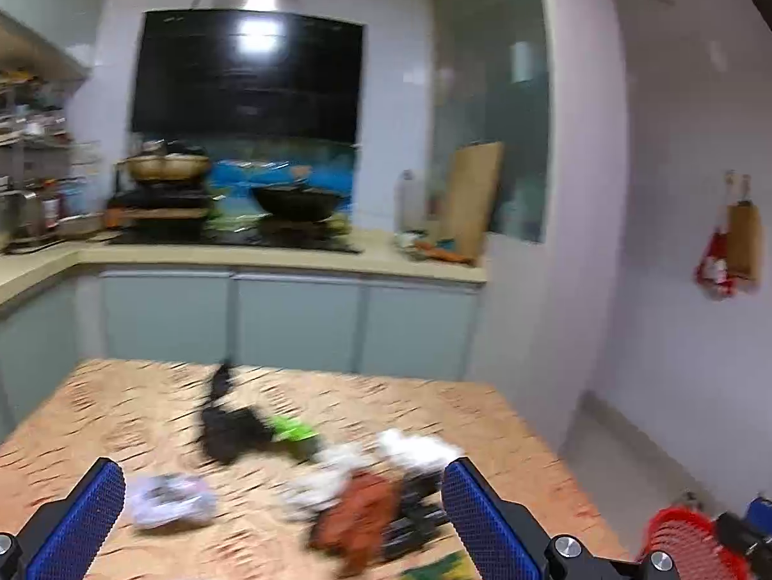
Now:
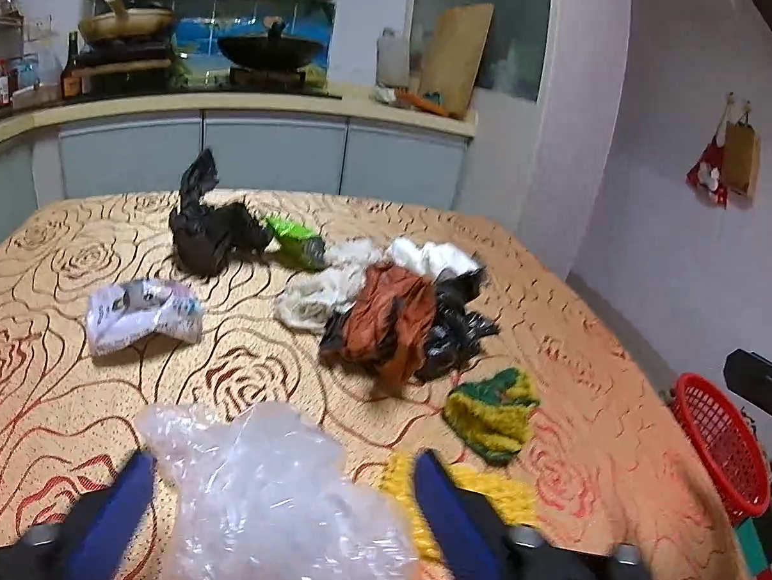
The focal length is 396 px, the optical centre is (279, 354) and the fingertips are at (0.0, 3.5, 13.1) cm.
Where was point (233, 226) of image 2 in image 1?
[246, 425]
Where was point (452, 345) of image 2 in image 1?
[411, 534]
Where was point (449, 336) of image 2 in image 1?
[409, 527]
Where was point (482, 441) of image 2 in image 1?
out of view
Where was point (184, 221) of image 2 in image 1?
[205, 422]
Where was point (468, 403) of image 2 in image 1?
out of view
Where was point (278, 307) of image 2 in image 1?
[276, 499]
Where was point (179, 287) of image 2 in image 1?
[201, 477]
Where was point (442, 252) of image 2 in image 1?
[417, 445]
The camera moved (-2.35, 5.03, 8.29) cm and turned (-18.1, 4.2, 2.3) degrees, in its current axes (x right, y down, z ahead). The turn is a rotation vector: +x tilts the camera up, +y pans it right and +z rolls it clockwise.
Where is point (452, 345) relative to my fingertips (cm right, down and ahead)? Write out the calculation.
In image 1: (411, 534)
Lens distortion: too large to triangulate
Depth by eye ≈ 23.1 cm
Right of the camera ≈ 10.8 cm
Down from the camera ≈ -0.6 cm
Offset = (right, down, depth) - fingertips = (10.8, -0.6, 23.1) - (0.0, 3.5, 13.1) = (10.8, -4.1, 10.0) cm
Is that point where the fingertips would close? no
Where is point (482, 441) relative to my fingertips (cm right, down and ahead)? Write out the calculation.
In image 1: out of view, so can't triangulate
Depth by eye ≈ 18.7 cm
Right of the camera ≈ 10.8 cm
Down from the camera ≈ 4.6 cm
Offset = (right, down, depth) - fingertips = (10.8, 4.6, 18.7) - (0.0, 3.5, 13.1) = (10.8, 1.1, 5.6) cm
Is that point where the fingertips would close? no
